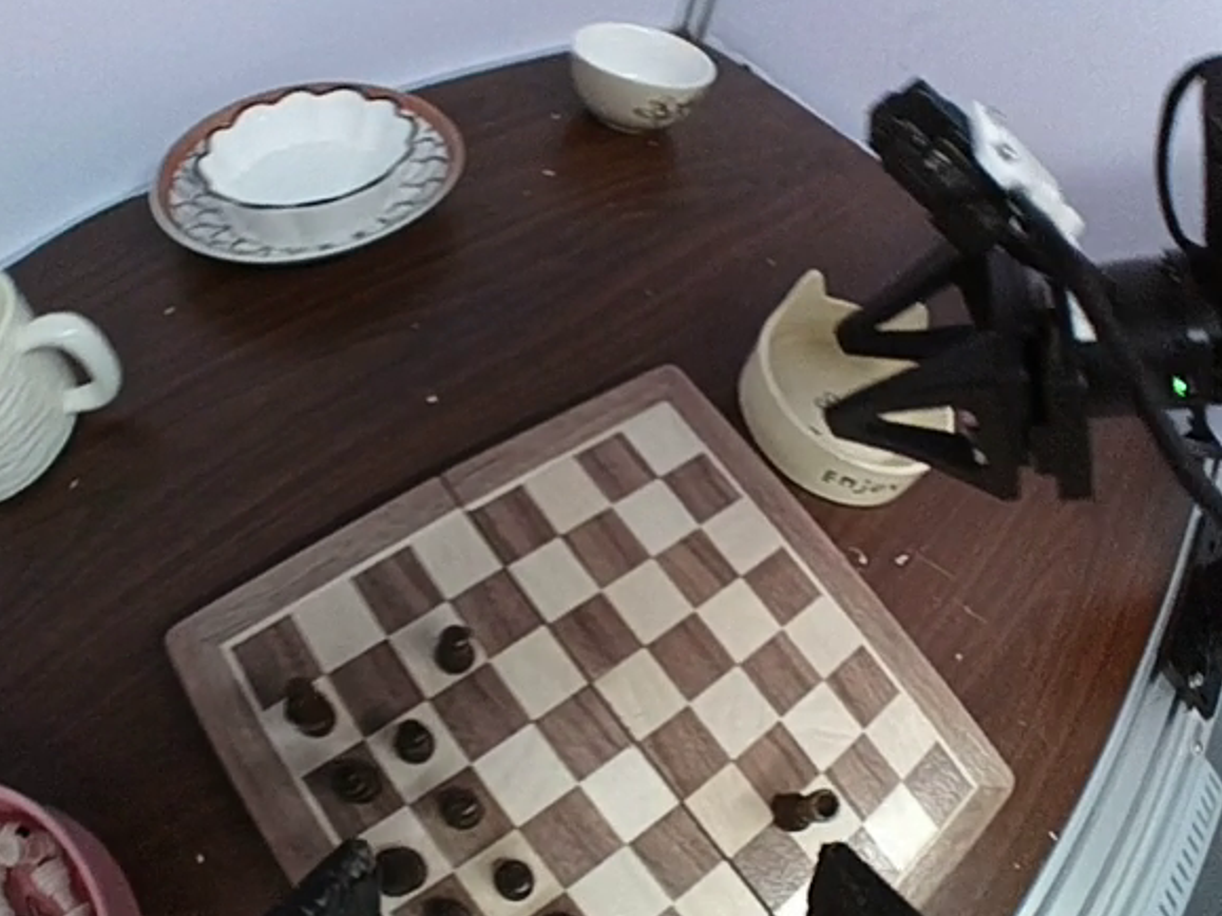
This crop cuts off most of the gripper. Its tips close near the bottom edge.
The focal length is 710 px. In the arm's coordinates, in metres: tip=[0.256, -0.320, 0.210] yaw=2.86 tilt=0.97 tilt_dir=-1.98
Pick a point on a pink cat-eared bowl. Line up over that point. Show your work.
Pink cat-eared bowl: pixel (112, 895)
Spot straight below the gripper: (515, 889)
Error right in the picture ≈ -0.159 m
Error up in the picture ≈ -0.024 m
Picture right, in the arm's axes = (cos(yaw), sin(yaw)) = (cos(2.86), sin(2.86)) = (-0.961, 0.278)
Picture up, in the arm's axes = (-sin(yaw), cos(yaw)) = (-0.278, -0.961)
Move = error right · picture right + error up · picture up = -0.159 · (-0.961, 0.278) + (-0.024) · (-0.278, -0.961) = (0.159, -0.021) m
New position = tip + move = (0.256, -0.320) + (0.159, -0.021) = (0.415, -0.341) m
Distance to move = √(0.159² + (-0.021)²) = 0.160 m
Lined up before the move (within 0.02 m)? 0.160 ≥ 0.02, so no
